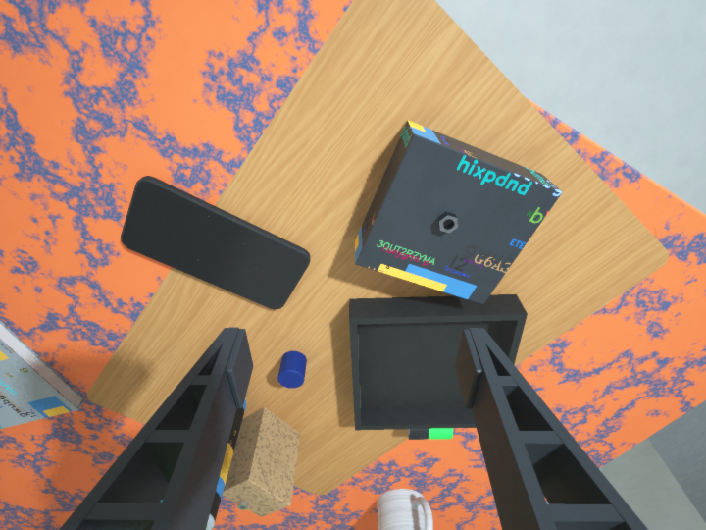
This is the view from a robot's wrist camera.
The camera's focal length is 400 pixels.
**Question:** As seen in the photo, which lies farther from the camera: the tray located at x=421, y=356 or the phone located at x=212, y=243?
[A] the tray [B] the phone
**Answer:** A

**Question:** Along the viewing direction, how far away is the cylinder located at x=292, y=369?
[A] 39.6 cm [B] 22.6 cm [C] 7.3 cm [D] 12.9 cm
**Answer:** A

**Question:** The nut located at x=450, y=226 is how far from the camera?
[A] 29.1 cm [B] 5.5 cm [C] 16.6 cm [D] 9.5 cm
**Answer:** A

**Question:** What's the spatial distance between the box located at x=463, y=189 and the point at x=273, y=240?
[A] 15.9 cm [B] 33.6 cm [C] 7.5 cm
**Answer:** A

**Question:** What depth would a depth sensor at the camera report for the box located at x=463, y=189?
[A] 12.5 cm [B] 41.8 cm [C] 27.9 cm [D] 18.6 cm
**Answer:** C

